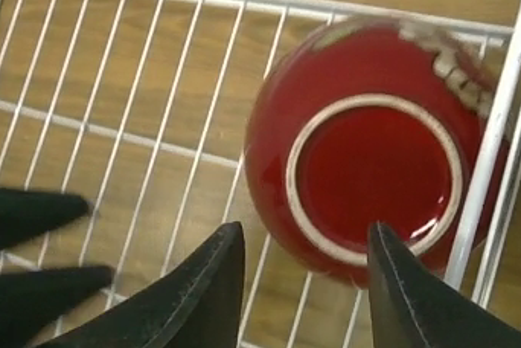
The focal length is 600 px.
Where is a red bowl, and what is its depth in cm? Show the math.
Location: (363, 164)
Edges: (326, 275), (395, 19)
Apparent size = sqrt((395 - 326)^2 + (275 - 19)^2) = 265 px
True size ≈ 9.6 cm
Distance from the camera = focal length * true size / apparent size = 600 * 9.6 / 265 = 21.7 cm
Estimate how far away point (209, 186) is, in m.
0.362
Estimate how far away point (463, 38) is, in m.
0.323
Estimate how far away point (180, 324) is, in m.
0.087
